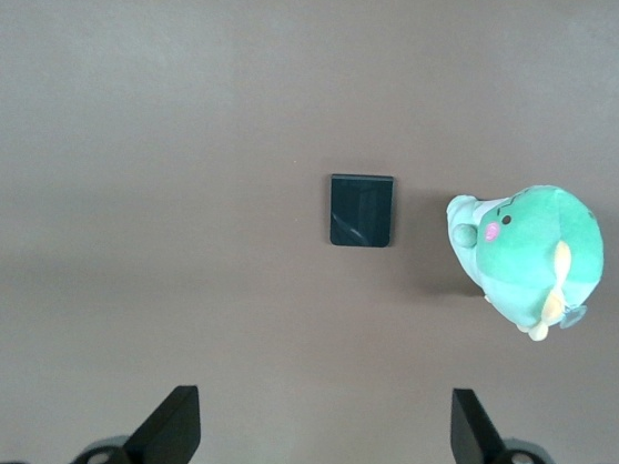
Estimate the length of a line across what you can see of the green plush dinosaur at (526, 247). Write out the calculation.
Actual size ≈ 13.0 cm
Opposite edges: (519, 192), (538, 340)
Apparent size = √((538 − 519)² + (340 − 192)²) = 149 px
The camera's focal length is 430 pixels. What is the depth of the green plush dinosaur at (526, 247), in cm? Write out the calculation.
Distance from the camera = focal length × actual size / apparent size = 430 × 13.0 / 149 = 37.5 cm
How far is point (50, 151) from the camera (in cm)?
50.9
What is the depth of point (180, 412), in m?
0.134
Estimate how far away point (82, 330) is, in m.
0.575
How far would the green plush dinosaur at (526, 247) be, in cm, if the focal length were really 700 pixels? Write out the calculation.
Distance from the camera = focal length × actual size / apparent size = 700 × 13.0 / 149 = 61.1 cm
